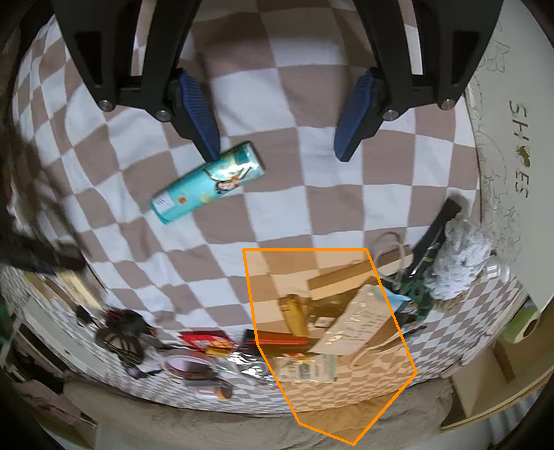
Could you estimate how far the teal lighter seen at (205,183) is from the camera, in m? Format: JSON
{"result_m": 0.123}
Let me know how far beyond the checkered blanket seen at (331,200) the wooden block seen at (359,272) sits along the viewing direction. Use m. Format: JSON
{"result_m": 0.026}
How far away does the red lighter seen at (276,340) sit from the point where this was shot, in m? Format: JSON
{"result_m": 0.218}
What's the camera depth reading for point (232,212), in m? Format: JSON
{"result_m": 0.141}
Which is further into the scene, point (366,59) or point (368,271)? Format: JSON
{"result": "point (368,271)"}
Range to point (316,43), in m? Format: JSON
{"result_m": 0.088}
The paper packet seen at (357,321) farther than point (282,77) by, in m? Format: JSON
{"result_m": 0.076}
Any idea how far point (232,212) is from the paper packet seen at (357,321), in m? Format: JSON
{"result_m": 0.153}
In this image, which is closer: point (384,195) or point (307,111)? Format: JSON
{"result": "point (307,111)"}
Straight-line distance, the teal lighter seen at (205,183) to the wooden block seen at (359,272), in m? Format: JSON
{"result_m": 0.138}
